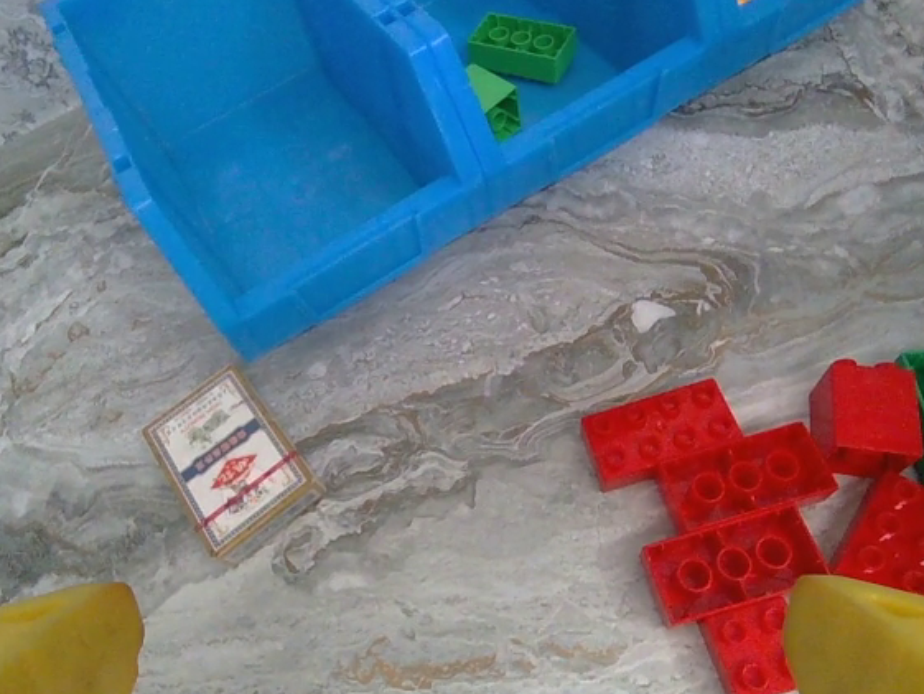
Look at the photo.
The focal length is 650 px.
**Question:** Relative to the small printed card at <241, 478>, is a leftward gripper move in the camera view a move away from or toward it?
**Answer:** toward

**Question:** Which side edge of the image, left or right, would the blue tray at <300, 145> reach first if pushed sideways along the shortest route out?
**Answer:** left

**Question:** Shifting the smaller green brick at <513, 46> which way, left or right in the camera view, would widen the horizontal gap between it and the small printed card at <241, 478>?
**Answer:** right

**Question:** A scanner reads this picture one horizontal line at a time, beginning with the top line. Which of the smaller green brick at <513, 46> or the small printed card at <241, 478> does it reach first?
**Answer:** the smaller green brick

